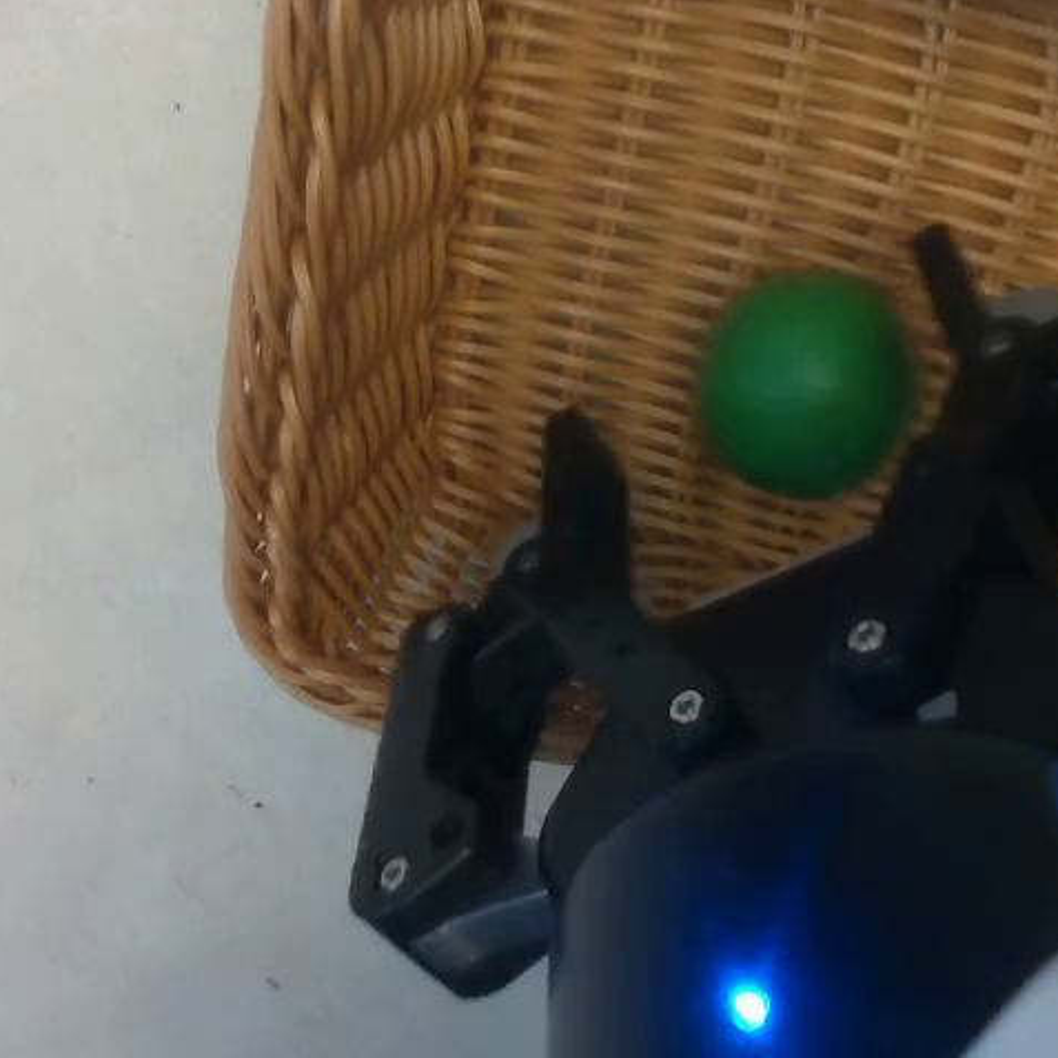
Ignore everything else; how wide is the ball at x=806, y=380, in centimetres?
About 4.3 cm.

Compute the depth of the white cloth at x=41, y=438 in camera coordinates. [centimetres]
About 31.3 cm.

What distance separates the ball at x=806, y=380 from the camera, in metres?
About 0.257 m.

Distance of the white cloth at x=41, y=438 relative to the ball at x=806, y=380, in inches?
About 7.0 in.

